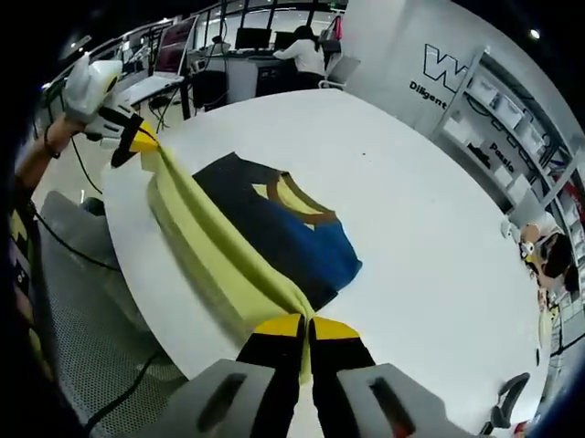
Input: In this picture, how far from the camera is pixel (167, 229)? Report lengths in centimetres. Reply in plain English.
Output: Pixel (167, 229) is at a depth of 24.6 centimetres.
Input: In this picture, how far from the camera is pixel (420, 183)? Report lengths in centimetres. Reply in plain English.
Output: Pixel (420, 183) is at a depth of 47.8 centimetres.
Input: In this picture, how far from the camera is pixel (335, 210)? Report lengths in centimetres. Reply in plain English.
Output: Pixel (335, 210) is at a depth of 34.4 centimetres.
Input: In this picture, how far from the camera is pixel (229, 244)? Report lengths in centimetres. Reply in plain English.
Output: Pixel (229, 244) is at a depth of 15.3 centimetres.
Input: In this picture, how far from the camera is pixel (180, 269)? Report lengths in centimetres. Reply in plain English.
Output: Pixel (180, 269) is at a depth of 22.7 centimetres.
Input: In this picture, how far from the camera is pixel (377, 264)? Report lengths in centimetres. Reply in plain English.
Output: Pixel (377, 264) is at a depth of 29.7 centimetres.
